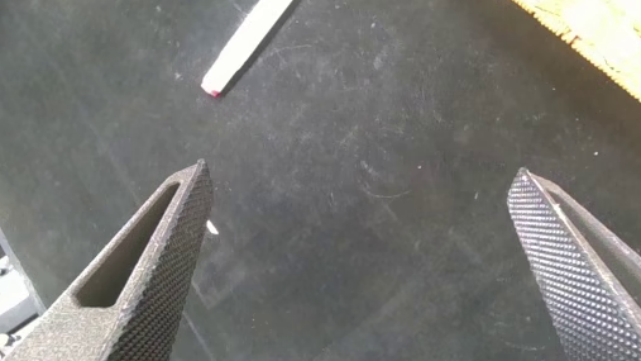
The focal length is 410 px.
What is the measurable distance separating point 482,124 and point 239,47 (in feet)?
0.640

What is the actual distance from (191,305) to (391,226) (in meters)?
0.176

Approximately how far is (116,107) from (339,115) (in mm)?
213

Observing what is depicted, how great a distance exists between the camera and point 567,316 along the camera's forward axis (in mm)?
96

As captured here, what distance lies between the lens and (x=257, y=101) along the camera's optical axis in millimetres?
325

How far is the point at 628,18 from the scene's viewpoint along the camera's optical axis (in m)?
0.187

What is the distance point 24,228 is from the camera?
408 mm

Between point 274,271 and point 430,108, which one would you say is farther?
point 274,271

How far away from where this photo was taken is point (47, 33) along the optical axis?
1.370 feet

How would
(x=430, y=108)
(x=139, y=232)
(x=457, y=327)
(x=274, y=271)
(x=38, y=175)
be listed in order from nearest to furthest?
(x=139, y=232) → (x=457, y=327) → (x=430, y=108) → (x=274, y=271) → (x=38, y=175)

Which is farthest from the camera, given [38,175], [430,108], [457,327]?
[38,175]

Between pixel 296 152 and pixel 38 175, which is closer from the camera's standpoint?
pixel 296 152

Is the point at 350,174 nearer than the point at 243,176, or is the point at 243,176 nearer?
the point at 350,174

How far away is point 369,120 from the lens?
0.291 metres

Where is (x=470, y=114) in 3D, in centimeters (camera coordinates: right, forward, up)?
(9.8, 26.8, 4.3)

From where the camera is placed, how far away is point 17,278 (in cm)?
45.5

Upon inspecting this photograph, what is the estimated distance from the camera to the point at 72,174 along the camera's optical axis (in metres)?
0.391

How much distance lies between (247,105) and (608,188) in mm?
254

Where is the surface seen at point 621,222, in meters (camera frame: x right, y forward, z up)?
(0.176, 0.233, -0.024)

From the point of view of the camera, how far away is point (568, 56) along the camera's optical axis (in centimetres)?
25.2

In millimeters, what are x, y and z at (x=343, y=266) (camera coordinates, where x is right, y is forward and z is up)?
(16, 287, -61)

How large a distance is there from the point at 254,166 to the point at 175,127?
0.281 feet

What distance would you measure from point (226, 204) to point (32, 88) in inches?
10.17
